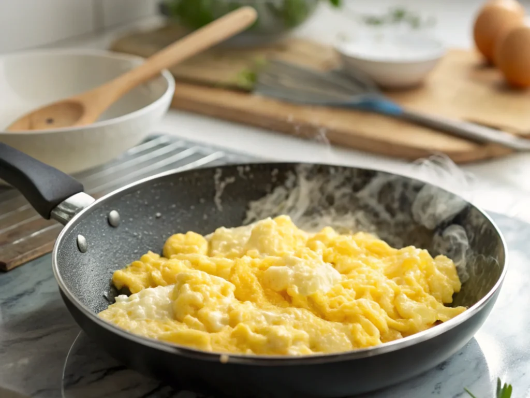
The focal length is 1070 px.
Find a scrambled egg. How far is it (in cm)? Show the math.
Location: (282, 290)
Endpoints: (99, 314), (459, 287)
Size in pixels = sqrt((459 - 99)^2 + (314 - 287)^2) = 361 px
Physical size ≈ 23.6 cm
Depth = focal length * physical size / size in pixels = 1070 * 23.6 / 361 = 70.0 cm
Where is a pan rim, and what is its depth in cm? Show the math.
Location: (274, 358)
Endpoints: (55, 279), (484, 304)
Size in pixels = sqrt((484 - 55)^2 + (304 - 279)^2) = 430 px
Physical size ≈ 24.6 cm
Depth = focal length * physical size / size in pixels = 1070 * 24.6 / 430 = 61.2 cm
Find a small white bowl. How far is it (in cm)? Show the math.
Location: (391, 58)
Endpoints: (340, 56), (439, 60)
Size in pixels = sqrt((439 - 340)^2 + (60 - 56)^2) = 99 px
Physical size ≈ 10.7 cm
Depth = focal length * physical size / size in pixels = 1070 * 10.7 / 99 = 115.6 cm
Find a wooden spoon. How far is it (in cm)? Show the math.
Location: (133, 76)
Endpoints: (8, 130), (254, 13)
Size in pixels = sqrt((254 - 8)^2 + (130 - 13)^2) = 272 px
Physical size ≈ 23.8 cm
Depth = focal length * physical size / size in pixels = 1070 * 23.8 / 272 = 93.6 cm
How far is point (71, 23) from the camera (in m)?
1.32
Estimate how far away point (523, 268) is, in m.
0.79
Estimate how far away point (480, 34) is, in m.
1.23
